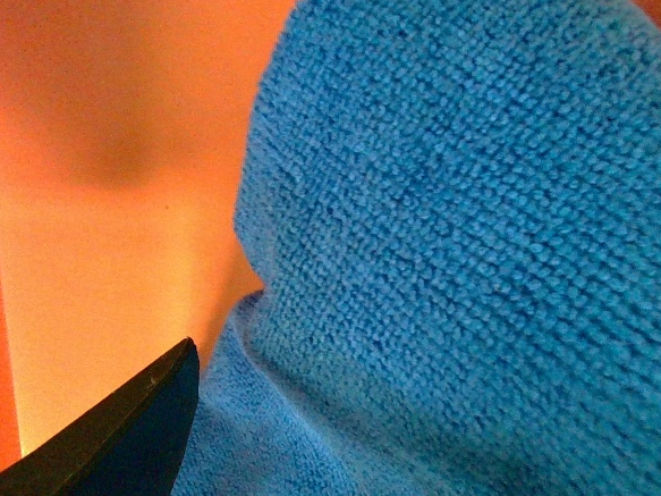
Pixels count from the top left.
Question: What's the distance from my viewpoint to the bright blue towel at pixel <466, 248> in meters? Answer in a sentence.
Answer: It's 0.07m away.

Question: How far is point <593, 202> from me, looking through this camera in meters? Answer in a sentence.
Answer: The depth is 0.06m.

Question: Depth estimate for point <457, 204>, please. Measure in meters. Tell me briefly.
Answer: Looks like 0.07m.

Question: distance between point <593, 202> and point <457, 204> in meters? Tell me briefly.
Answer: approx 0.02m

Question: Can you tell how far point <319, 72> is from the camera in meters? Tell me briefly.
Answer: About 0.07m.

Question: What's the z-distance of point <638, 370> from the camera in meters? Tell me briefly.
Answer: Close to 0.06m.

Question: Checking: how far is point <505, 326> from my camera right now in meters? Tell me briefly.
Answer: Somewhere near 0.06m.

